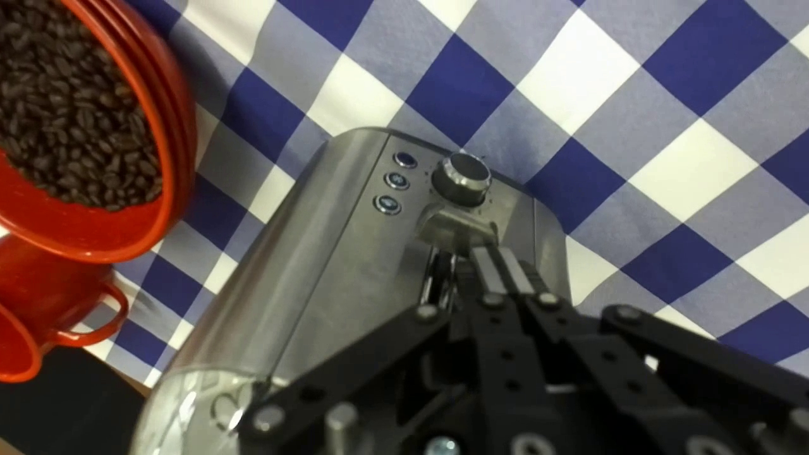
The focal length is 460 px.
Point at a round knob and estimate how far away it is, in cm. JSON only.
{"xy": [462, 178], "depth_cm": 20.6}
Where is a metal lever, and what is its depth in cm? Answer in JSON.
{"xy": [456, 229], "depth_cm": 17.4}
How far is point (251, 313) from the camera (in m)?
0.15
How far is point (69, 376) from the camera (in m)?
0.69
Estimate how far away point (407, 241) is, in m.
0.19
